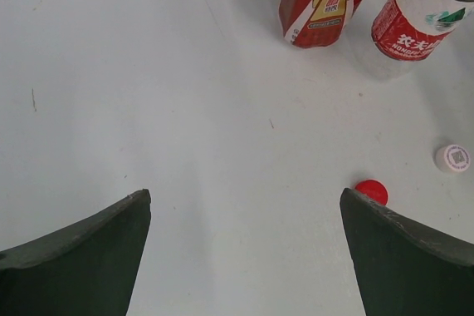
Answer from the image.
the white cap @ (452, 158) distance (gripper tips): 27.4 centimetres
camera depth of the red cap @ (373, 189): 31.1 centimetres
side offset the red cap @ (373, 189): right by 12.1 centimetres
